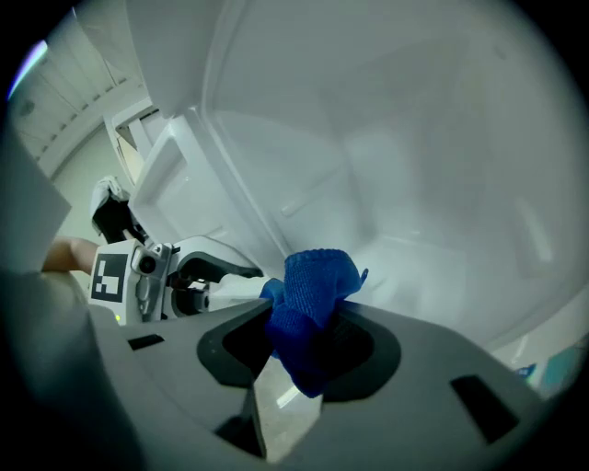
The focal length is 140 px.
measured depth of the blue cloth near (315, 293): 8.0 centimeters.
lens-to-point at (363, 136) distance: 16.6 centimeters.
the white inner wall near (386, 139) z-depth: 14.7 centimeters.
